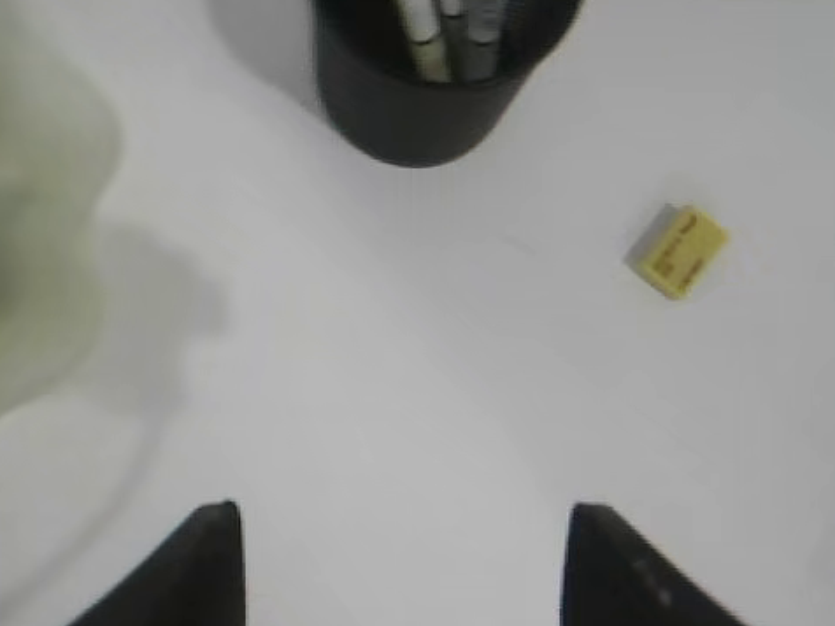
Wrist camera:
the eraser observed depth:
339 mm.
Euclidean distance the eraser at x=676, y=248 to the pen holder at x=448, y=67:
115 mm.
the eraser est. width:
28 mm.
